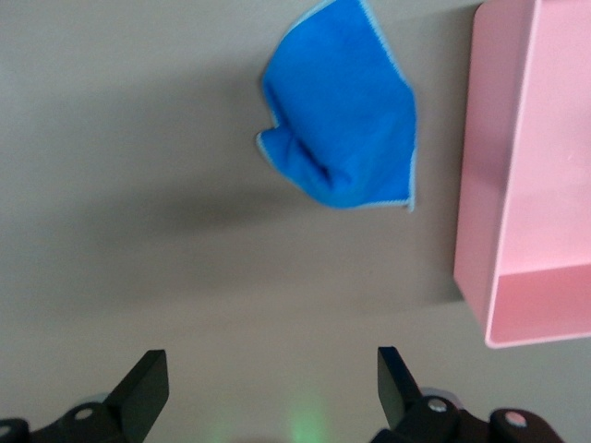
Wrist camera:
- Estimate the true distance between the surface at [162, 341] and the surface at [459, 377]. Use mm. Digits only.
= 439
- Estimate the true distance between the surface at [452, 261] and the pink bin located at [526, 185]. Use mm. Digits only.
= 119
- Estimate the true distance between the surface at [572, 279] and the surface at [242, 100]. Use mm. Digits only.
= 431
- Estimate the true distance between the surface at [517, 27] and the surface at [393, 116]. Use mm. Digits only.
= 108
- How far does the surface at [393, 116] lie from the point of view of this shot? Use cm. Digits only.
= 32.0
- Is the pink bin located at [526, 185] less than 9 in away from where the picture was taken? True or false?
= false
